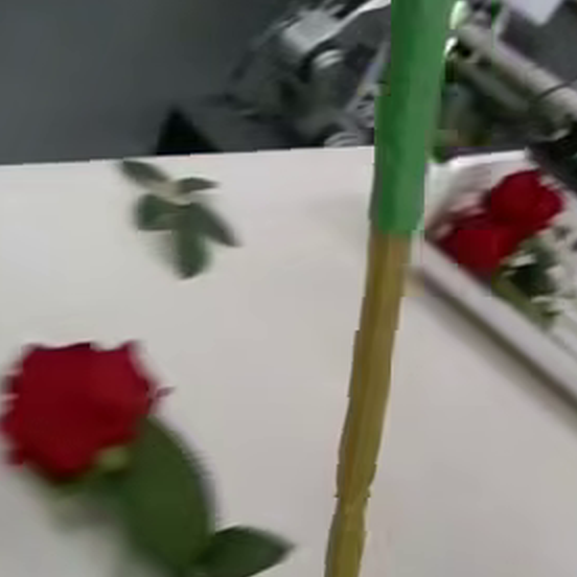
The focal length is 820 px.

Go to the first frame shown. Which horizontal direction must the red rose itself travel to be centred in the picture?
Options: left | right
right
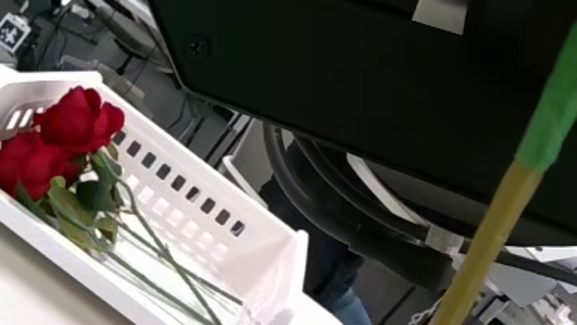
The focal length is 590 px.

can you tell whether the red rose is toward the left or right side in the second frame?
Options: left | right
left
